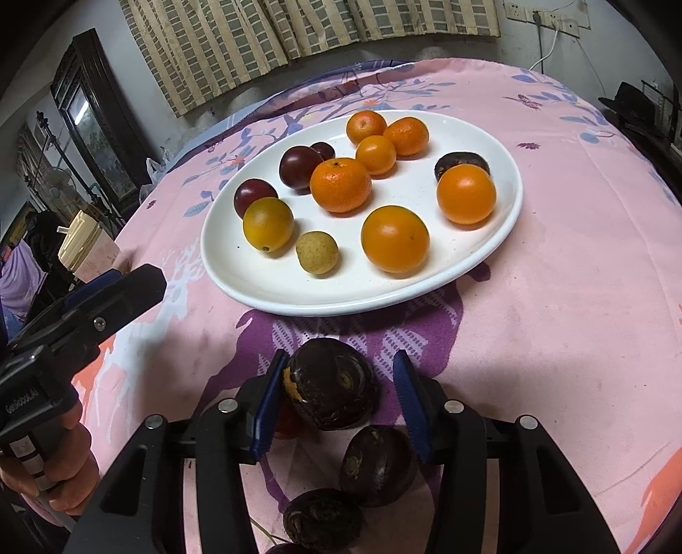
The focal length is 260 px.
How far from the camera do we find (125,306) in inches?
3.08

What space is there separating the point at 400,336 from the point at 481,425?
0.243 ft

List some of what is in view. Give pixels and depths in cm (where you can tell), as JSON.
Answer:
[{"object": "white plate", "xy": [238, 281]}, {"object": "pink tablecloth", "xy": [567, 324], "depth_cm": 10.5}]

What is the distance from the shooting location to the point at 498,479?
0.265 ft

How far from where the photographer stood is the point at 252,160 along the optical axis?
0.249 m

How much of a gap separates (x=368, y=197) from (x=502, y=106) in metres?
0.295

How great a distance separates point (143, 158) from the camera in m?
1.063

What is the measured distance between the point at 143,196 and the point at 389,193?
1282mm

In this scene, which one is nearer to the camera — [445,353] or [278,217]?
[445,353]

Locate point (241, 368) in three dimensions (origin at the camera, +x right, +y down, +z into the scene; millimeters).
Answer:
(-64, 49, 153)

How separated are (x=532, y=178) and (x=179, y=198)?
47.6 centimetres

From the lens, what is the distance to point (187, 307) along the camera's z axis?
20.2 cm

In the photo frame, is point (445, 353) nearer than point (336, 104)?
Yes

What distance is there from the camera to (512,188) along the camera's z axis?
133 mm

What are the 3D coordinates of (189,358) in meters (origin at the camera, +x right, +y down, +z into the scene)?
(-0.117, 0.052, 0.171)

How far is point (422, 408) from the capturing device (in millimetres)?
76

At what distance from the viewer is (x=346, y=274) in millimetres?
160

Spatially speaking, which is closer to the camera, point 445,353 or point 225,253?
point 445,353
